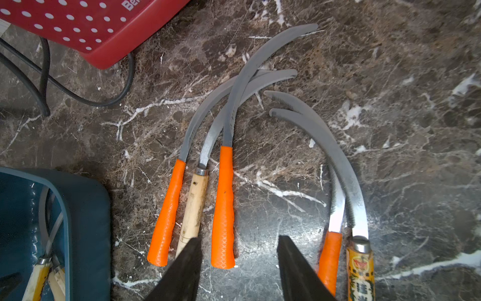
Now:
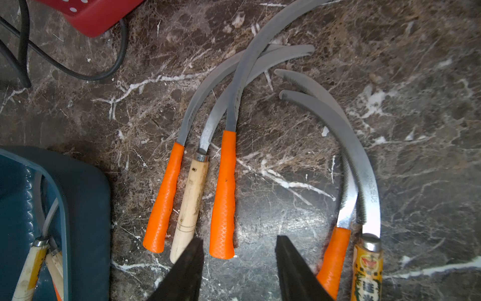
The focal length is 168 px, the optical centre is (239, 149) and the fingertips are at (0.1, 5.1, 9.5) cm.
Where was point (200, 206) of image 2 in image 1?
[201, 218]
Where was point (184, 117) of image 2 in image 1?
[185, 135]
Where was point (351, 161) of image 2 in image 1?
[336, 169]
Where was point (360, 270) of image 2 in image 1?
[353, 272]
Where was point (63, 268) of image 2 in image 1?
[65, 283]
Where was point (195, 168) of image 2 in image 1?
[195, 182]
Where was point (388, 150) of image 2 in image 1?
[368, 158]
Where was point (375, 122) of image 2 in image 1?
[355, 133]
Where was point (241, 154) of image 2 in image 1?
[238, 167]
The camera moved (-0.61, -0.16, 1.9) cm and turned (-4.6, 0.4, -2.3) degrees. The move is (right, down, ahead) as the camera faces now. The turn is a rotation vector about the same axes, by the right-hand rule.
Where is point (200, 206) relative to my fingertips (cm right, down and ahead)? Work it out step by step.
In image 1: (201, 218)
Lens distortion: small
Without the rotation = (201, 218) rotated by (4.6, -0.4, 2.3) degrees = (198, 201)
Disparity in y = 201 − 206 = -5 px, too small to triangulate
Estimated depth ≈ 22.9 cm
Right of the camera ≈ -5.3 cm
Down from the camera ≈ 7.2 cm
Offset = (right, down, depth) − fingertips = (-5.3, 7.2, 22.9) − (0.1, 5.1, 9.5) = (-5.4, 2.1, 13.4) cm
Would the fingertips close on that exact spot? no
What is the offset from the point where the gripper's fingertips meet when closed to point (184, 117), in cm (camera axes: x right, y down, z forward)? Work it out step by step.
In image 1: (185, 135)
Lens distortion: small
Without the rotation = (185, 135) rotated by (4.6, -0.4, 2.3) degrees = (184, 119)
Disparity in y = 119 − 117 = 2 px, too small to triangulate
Estimated depth ≈ 21.6 cm
Right of the camera ≈ -7.1 cm
Down from the camera ≈ -3.9 cm
Offset = (right, down, depth) − fingertips = (-7.1, -3.9, 21.6) − (0.1, 5.1, 9.5) = (-7.2, -9.0, 12.1) cm
Would the fingertips close on that exact spot? no
